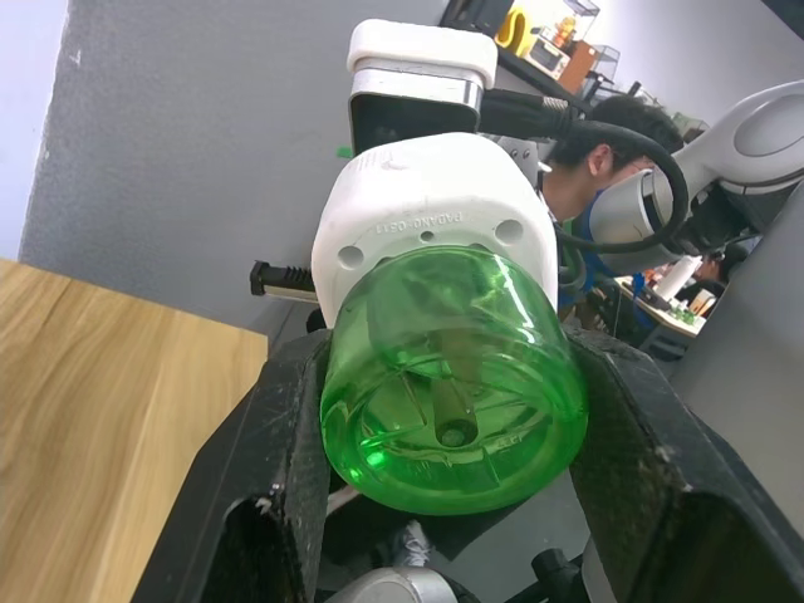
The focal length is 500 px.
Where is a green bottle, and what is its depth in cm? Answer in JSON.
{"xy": [454, 405], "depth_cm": 7.9}
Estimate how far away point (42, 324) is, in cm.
42.7
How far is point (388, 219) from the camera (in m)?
0.098
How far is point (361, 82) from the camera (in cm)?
14.6
